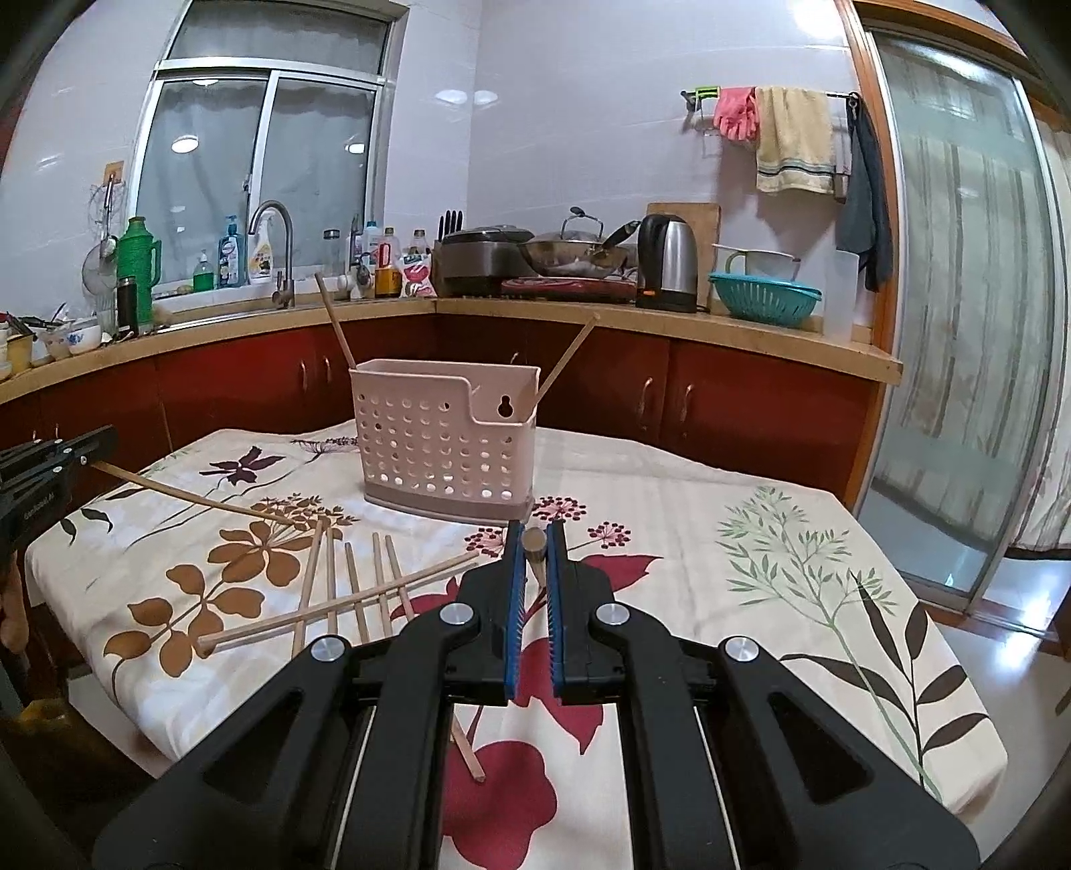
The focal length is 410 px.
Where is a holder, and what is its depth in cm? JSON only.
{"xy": [446, 439], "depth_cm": 37.7}
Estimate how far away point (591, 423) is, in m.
0.873
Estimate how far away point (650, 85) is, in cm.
103.3
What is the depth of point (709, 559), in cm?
34.9
